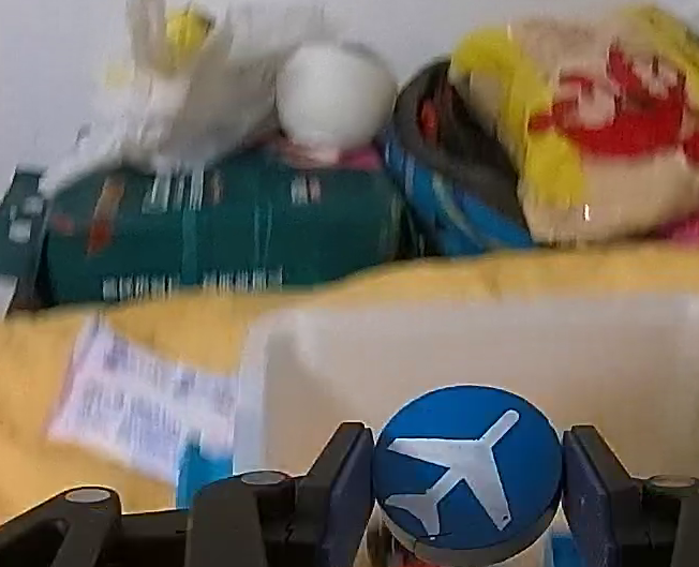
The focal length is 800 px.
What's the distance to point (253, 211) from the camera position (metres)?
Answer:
around 0.567 meters
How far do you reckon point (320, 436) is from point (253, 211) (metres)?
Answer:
around 0.227 meters
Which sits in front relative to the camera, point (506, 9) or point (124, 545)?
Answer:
point (124, 545)
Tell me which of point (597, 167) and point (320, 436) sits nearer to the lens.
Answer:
point (320, 436)
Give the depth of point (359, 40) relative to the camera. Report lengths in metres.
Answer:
around 0.695 meters
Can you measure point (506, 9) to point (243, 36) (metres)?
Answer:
around 0.261 meters
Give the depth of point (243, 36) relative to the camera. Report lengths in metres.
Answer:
around 0.572 meters
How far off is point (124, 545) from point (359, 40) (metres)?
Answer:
around 0.650 meters
